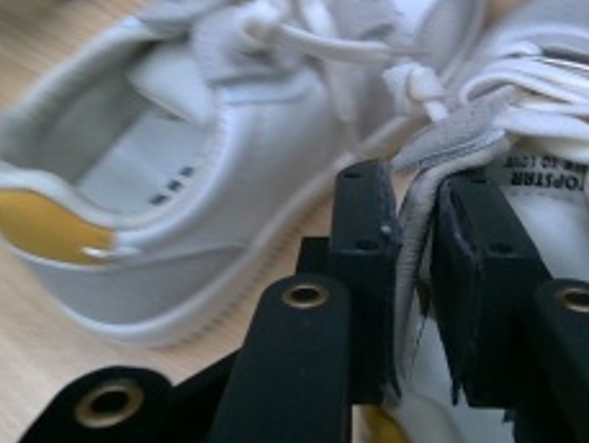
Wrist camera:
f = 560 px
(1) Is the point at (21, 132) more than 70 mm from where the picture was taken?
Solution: Yes.
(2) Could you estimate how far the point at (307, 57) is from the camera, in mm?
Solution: 125 mm.
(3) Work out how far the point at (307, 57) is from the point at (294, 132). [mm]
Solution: 17 mm.
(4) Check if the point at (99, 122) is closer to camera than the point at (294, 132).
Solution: No.
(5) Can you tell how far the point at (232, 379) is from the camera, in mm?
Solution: 59 mm.
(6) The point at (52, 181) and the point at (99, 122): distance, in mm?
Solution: 53 mm.
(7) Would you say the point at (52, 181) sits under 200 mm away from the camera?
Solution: Yes.
